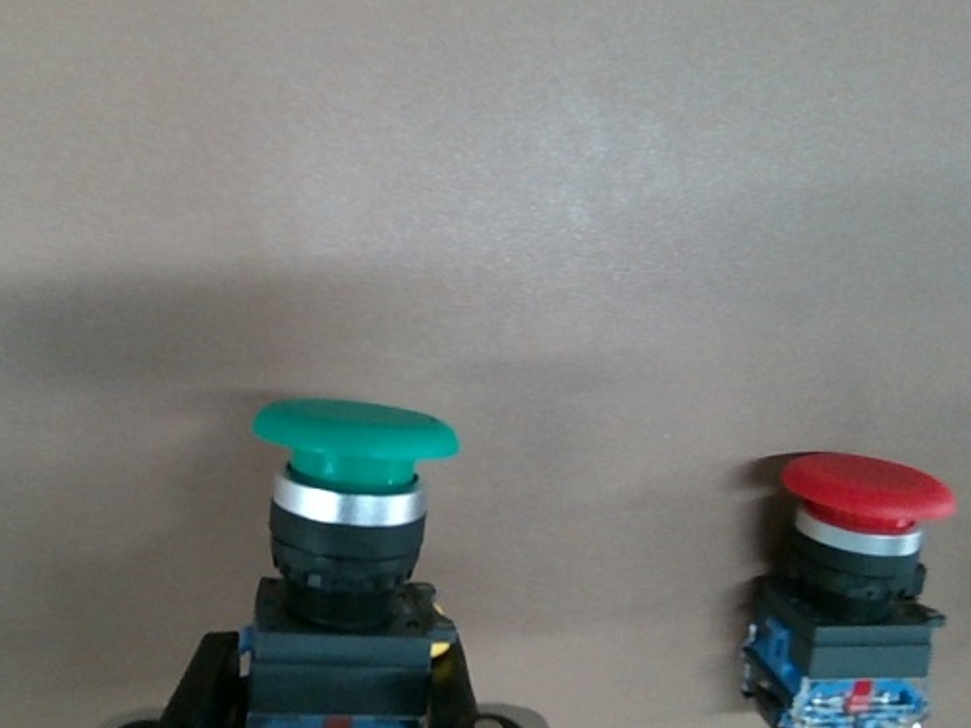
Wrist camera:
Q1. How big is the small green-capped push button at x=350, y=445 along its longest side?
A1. About 33 mm.

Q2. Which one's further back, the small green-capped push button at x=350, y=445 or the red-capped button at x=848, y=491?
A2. The red-capped button.

